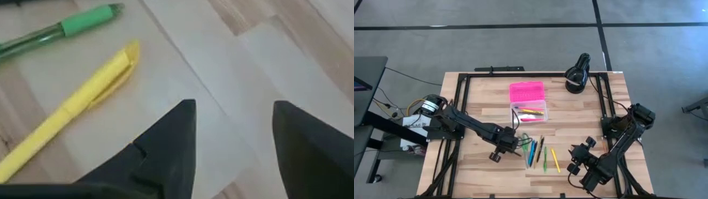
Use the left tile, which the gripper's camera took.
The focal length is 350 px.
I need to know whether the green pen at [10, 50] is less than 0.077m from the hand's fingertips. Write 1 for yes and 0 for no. 0
